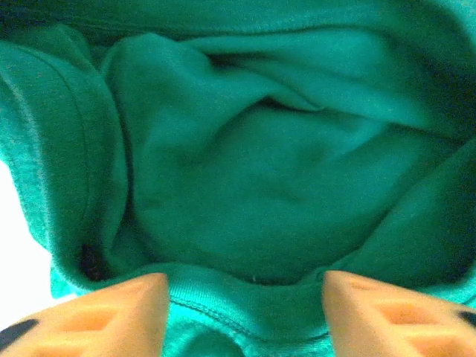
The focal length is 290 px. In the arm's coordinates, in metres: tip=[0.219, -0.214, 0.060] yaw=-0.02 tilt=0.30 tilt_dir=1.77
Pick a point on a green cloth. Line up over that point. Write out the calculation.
Green cloth: at (242, 148)
Going straight down, the gripper lands at: (248, 260)
Offset right in the image ≈ -0.003 m
Offset up in the image ≈ 0.042 m
Image right, in the arm's axes = (cos(yaw), sin(yaw)) = (cos(-0.02), sin(-0.02)) = (1.000, -0.020)
Image up, in the arm's axes = (-sin(yaw), cos(yaw)) = (0.020, 1.000)
Move = offset right * image right + offset up * image up = -0.003 * (1.000, -0.020) + 0.042 * (0.020, 1.000) = (-0.002, 0.042) m
Goal = tip + move = (0.219, -0.214) + (-0.002, 0.042) = (0.217, -0.172) m
Distance to move = sqrt((-0.002)^2 + 0.042^2) = 0.042 m
Lined up already (within 0.02 m)? 0.042 >= 0.02, so no
